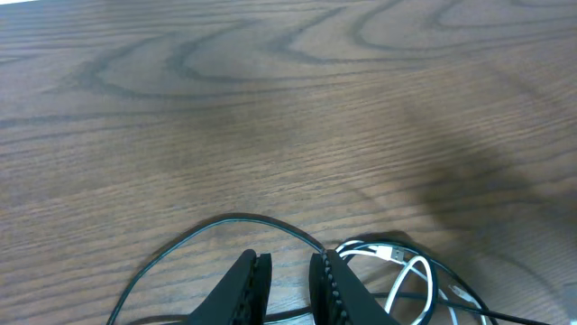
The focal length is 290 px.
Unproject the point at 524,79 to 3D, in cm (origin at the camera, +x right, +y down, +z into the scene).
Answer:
(29.0, -10.3, 36.0)

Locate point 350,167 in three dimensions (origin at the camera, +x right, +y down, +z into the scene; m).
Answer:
(0.061, 0.005, 0.303)

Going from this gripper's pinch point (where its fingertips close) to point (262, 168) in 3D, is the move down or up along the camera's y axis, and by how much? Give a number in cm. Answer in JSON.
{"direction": "up", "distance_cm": 2.8}

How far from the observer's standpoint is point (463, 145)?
327 millimetres

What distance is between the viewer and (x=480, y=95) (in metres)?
0.35

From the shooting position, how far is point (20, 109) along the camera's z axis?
27.3cm

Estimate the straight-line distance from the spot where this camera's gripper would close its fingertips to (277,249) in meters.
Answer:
0.19

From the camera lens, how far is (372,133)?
31.6 centimetres

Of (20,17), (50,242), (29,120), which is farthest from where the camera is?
(20,17)

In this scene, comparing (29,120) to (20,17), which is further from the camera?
(20,17)

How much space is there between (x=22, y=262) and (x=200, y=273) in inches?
5.82

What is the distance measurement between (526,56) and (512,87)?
0.05m

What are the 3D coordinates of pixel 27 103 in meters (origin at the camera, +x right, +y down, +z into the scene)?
(-0.250, -0.056, 0.275)

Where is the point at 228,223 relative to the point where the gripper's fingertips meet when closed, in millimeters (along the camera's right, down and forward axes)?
(-57, 23, 179)

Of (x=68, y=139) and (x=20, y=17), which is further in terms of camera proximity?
(x=20, y=17)

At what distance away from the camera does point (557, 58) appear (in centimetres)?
37.5

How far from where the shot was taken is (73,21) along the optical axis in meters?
0.30

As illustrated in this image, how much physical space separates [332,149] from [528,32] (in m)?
0.32

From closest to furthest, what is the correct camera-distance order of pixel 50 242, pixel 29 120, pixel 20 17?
pixel 50 242 → pixel 29 120 → pixel 20 17

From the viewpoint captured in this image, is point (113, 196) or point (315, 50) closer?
point (113, 196)

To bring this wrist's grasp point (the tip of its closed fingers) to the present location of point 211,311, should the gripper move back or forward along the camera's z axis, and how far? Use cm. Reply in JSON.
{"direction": "back", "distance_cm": 3.7}

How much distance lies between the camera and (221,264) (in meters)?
0.27

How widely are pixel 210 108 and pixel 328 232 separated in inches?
6.72

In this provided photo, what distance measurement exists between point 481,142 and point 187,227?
0.33 metres

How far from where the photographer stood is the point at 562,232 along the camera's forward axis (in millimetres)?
319

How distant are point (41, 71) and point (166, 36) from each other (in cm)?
12.4

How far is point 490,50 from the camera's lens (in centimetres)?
36.4
